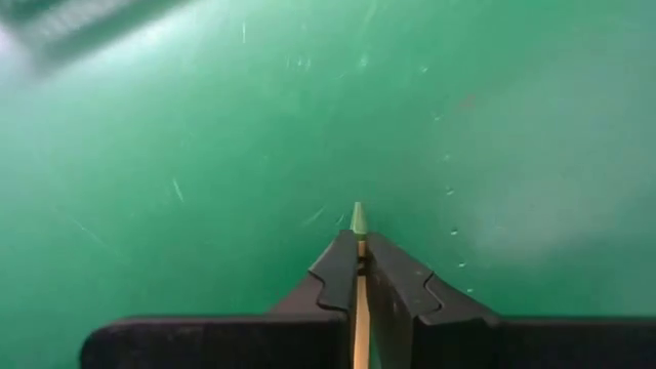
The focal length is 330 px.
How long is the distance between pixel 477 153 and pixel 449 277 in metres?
0.04

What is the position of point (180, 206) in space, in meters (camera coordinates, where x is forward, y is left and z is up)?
(0.135, 0.061, -0.008)

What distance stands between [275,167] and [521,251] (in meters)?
0.09

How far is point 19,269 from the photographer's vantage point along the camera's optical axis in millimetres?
150

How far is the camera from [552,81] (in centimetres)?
10.9

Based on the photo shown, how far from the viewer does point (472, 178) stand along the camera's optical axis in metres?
0.11

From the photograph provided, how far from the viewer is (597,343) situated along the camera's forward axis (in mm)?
35

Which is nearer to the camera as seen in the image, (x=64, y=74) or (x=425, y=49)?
(x=425, y=49)

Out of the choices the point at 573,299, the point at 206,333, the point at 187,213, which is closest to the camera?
the point at 206,333

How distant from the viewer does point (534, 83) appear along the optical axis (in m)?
0.11

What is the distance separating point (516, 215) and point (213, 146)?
114 millimetres

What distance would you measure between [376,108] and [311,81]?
0.091ft

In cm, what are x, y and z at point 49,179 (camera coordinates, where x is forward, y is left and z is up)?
(15.0, 12.9, 0.4)

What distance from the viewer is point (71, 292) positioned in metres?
0.14

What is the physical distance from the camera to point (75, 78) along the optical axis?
152 mm

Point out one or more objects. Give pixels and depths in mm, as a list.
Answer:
- pale green-tipped crayon (357, 220): 117 mm

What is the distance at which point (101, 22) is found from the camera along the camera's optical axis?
0.15 m

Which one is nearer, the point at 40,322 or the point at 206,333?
the point at 206,333
